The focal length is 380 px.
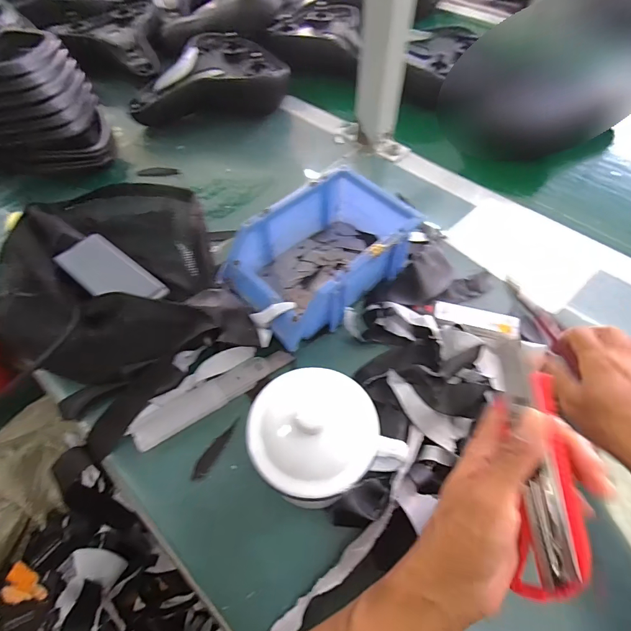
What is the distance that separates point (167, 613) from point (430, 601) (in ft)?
1.79

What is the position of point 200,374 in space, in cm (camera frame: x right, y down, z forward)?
(-10.7, 5.5, 35.4)

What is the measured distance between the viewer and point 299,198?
40.2 cm

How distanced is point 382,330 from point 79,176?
1.734 ft

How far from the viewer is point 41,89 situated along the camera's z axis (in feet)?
1.58

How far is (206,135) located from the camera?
65.1 centimetres

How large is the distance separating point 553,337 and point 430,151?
508 millimetres

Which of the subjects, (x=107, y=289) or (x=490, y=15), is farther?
(x=490, y=15)

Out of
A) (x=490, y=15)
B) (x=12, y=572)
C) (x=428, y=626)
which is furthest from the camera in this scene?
(x=490, y=15)

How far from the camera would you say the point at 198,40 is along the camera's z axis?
65.3 centimetres

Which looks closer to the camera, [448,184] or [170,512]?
[170,512]

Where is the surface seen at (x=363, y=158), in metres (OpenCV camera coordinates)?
(0.070, -0.231, 0.560)

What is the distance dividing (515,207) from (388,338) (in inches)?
10.28

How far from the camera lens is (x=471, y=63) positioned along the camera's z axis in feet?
2.13

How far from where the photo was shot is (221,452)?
1.061 ft

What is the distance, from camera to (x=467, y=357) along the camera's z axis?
0.35 meters

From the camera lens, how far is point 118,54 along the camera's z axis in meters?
0.66

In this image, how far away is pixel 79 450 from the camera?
32.3 cm

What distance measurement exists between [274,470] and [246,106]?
59.6cm

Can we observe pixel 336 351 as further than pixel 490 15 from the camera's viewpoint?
No

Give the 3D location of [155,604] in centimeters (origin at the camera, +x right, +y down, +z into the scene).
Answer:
(-23.9, 43.2, 56.9)

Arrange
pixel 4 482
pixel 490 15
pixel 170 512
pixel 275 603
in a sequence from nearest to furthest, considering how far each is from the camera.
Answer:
pixel 275 603, pixel 170 512, pixel 4 482, pixel 490 15

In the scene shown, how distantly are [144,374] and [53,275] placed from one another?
0.14m
